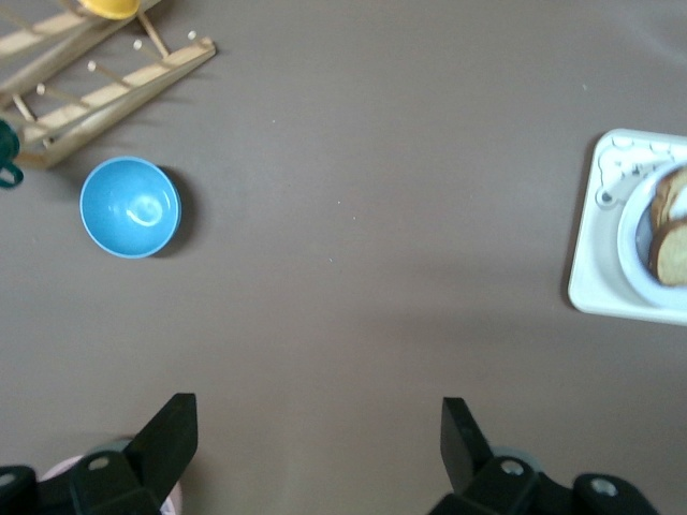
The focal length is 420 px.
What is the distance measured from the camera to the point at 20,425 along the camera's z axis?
647mm

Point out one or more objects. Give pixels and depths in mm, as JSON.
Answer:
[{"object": "blue bowl", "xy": [131, 208], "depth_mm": 596}]

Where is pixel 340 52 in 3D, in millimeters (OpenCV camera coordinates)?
(-9, -298, 587)

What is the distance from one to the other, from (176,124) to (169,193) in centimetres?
10.5

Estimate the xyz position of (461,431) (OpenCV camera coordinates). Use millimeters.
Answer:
(34, 51, 125)

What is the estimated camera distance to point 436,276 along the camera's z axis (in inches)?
24.50

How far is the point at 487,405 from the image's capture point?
644 millimetres

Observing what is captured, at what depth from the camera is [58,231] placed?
614 mm

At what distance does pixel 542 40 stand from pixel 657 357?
50.7 centimetres

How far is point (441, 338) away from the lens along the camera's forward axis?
2.075 ft

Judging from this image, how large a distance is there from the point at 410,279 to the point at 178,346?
36.7 cm

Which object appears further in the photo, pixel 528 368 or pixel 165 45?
pixel 528 368

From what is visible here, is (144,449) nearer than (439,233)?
Yes

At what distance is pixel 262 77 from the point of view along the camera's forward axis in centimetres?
59.1

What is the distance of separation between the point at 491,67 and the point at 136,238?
56.4 cm

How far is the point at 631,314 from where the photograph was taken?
24.66 inches

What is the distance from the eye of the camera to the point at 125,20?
1.882 feet

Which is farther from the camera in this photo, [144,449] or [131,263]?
[131,263]
